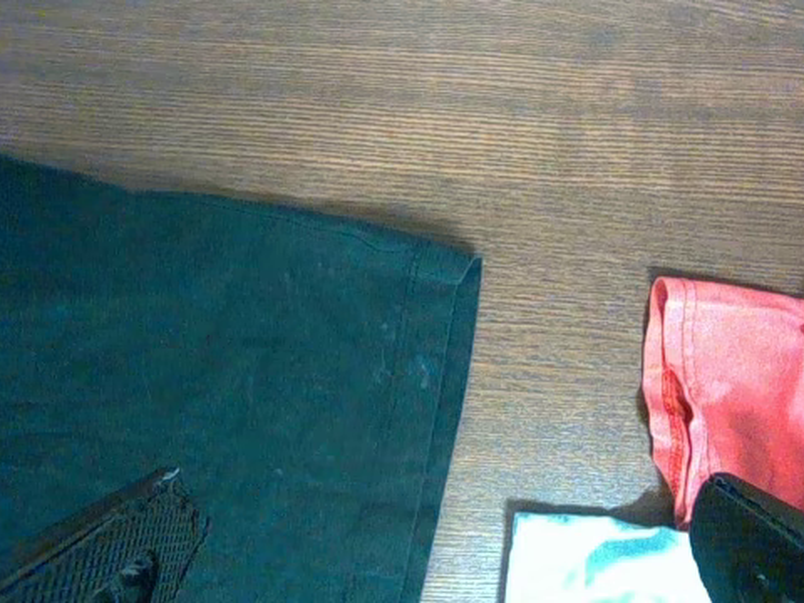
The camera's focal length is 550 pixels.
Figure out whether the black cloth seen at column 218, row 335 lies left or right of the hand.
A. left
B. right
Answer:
A. left
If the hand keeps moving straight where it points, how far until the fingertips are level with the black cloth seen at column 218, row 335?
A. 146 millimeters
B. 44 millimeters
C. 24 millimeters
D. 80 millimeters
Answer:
A. 146 millimeters
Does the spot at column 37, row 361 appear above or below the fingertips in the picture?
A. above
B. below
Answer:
A. above
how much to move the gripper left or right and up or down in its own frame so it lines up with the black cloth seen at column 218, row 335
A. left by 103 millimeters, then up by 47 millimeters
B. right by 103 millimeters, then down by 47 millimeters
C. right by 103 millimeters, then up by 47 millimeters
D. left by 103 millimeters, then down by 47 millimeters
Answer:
D. left by 103 millimeters, then down by 47 millimeters
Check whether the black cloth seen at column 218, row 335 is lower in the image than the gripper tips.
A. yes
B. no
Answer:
B. no
